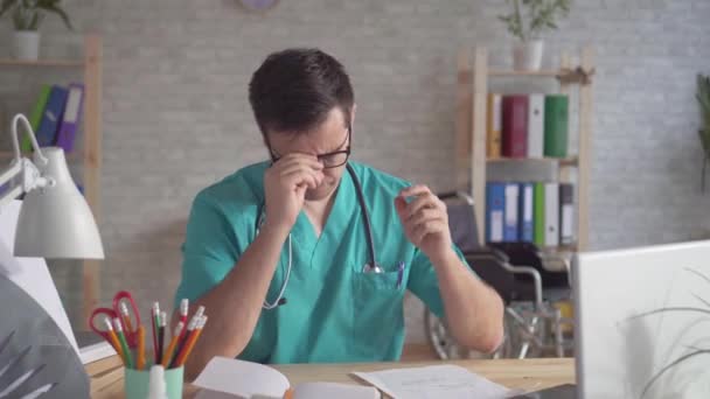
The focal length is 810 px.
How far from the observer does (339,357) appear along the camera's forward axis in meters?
1.62

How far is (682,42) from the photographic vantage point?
13.6ft

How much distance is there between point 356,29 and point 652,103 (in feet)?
5.17

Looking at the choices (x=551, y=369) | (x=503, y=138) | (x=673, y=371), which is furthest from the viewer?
(x=503, y=138)

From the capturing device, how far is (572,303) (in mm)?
949

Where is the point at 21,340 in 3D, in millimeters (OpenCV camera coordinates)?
(-428, 180, 1035)

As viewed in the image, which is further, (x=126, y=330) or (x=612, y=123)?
(x=612, y=123)

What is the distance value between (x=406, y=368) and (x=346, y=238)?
0.36 m

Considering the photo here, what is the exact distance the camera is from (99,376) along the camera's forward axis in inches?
53.6

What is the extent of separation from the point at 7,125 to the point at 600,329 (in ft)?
11.7

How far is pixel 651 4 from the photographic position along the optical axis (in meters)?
4.13

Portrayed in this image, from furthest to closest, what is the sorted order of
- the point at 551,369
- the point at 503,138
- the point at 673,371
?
the point at 503,138 > the point at 551,369 > the point at 673,371

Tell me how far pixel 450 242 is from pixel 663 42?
3105mm

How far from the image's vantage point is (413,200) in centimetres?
152

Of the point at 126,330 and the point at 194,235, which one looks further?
the point at 194,235

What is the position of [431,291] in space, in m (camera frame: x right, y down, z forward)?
(0.16, 0.19, 1.68)

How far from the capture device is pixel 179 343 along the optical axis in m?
1.05

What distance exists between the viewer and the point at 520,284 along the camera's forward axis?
10.7ft

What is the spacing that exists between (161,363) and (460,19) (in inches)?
131

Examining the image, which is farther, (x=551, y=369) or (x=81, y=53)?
(x=81, y=53)

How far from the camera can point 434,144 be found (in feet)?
13.5

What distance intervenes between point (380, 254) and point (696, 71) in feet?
10.3

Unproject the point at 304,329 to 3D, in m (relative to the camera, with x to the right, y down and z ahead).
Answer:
(-0.10, 0.26, 1.61)
